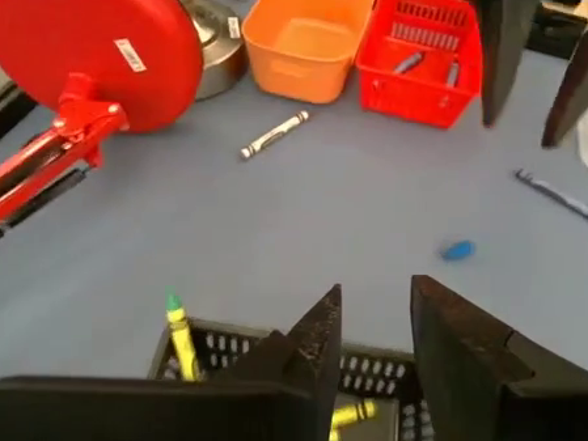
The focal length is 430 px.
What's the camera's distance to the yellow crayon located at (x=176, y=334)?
22 centimeters
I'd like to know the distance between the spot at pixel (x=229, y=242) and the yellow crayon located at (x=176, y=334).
11 centimeters
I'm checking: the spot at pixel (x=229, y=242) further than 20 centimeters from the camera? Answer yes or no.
yes
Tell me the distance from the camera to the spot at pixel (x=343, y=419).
25 centimeters
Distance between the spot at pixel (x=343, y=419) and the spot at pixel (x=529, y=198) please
25 centimeters
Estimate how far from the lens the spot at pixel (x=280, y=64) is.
37 centimeters
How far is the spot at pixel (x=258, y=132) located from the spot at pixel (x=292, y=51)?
12 centimeters
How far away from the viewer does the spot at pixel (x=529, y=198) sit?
35 centimeters
